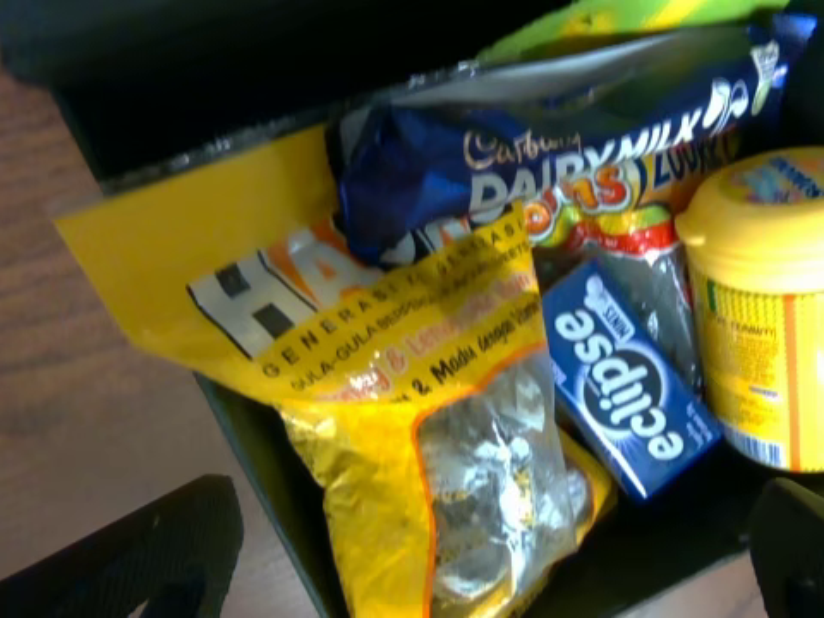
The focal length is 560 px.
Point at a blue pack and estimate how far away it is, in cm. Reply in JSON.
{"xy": [649, 428], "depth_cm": 17.9}
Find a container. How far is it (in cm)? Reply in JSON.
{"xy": [790, 225], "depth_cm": 14.1}
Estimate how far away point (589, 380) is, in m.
0.18
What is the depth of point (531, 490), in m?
0.15
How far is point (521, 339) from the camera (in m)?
0.15
